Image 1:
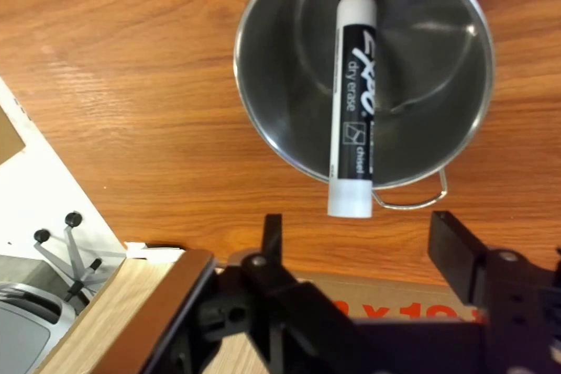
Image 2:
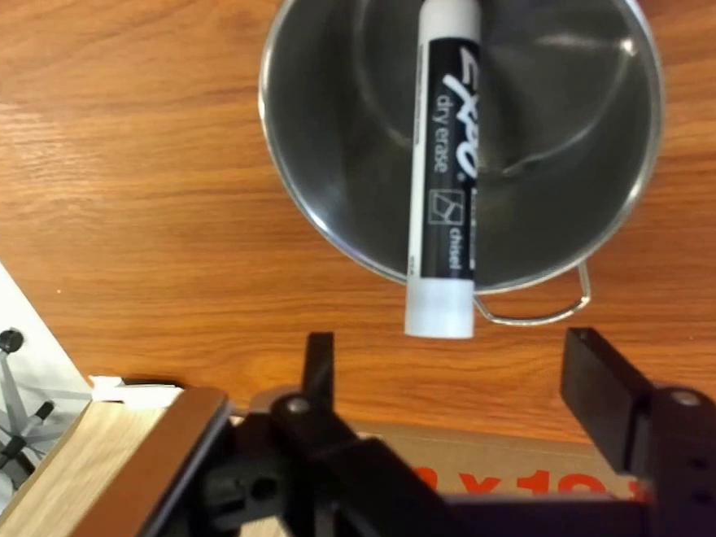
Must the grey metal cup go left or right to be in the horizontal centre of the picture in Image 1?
left
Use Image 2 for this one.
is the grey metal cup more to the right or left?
right
